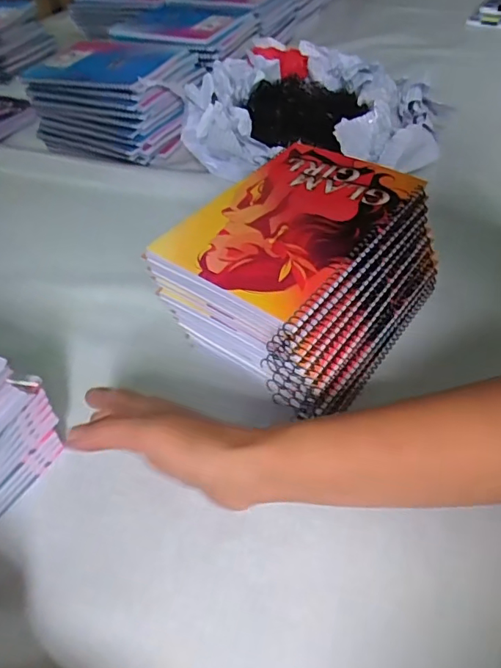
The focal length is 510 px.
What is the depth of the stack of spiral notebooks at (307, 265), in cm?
44.4
